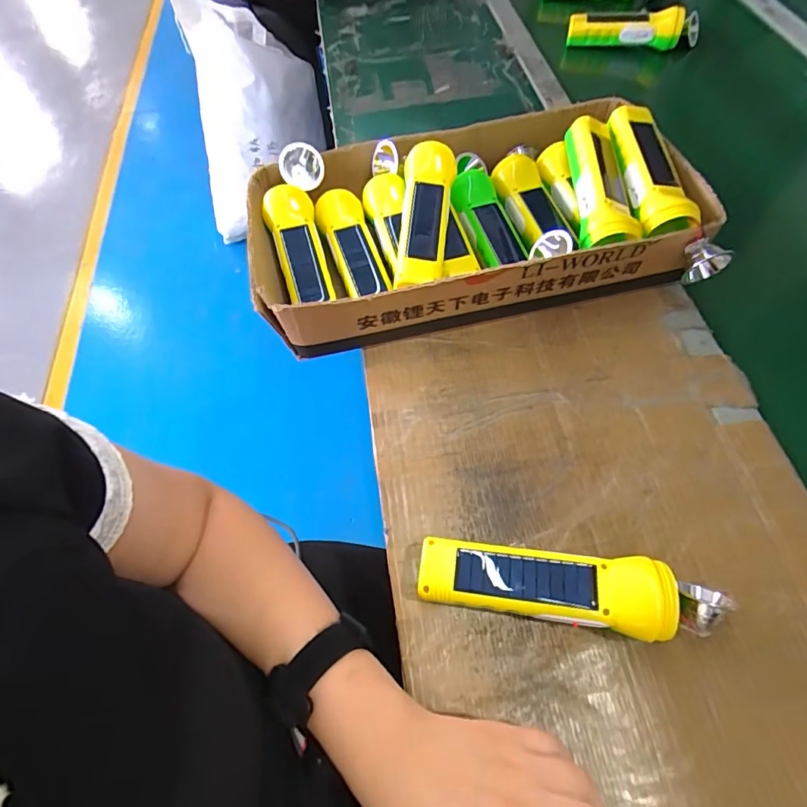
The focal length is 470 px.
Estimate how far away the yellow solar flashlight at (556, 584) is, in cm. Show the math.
Opposite edges: (420, 550), (734, 607)
Real size ≈ 22.0 cm
Apparent size = √((734 − 420)² + (607 − 550)²) = 319 px
Depth = focal length × real size / apparent size = 470 × 22.0 / 319 = 32.4 cm
